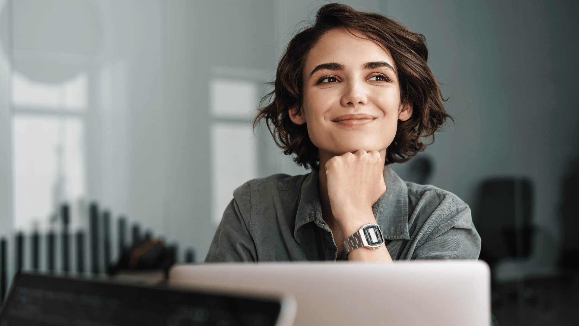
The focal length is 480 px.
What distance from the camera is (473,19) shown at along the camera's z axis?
9.61ft

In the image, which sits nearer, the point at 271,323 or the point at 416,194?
the point at 271,323

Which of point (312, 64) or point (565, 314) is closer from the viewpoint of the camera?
point (312, 64)

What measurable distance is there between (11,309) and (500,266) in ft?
9.46

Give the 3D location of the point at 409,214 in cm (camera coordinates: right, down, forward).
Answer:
(31, 13, 122)

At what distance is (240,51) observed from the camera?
310 cm

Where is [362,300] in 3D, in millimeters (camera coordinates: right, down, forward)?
(82, 154, 537)

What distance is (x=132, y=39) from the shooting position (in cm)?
297

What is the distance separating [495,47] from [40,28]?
2754 millimetres

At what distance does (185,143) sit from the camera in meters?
3.05

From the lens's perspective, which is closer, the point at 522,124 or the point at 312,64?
the point at 312,64

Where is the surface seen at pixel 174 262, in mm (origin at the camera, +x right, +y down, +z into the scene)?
(-743, 641, 3084)

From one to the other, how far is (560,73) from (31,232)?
3319mm

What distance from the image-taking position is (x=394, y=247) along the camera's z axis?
3.84 feet

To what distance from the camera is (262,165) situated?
308cm

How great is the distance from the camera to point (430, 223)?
3.70ft

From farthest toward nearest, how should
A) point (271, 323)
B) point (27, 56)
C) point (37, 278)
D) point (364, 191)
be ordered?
1. point (27, 56)
2. point (364, 191)
3. point (37, 278)
4. point (271, 323)

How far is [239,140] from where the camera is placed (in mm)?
3086

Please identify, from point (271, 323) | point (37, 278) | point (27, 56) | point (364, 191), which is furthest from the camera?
point (27, 56)

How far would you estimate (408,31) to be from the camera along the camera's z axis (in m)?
1.33

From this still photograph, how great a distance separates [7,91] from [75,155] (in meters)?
0.53

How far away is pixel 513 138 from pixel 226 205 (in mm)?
1852

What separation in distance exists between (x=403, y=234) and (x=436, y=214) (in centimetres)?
9
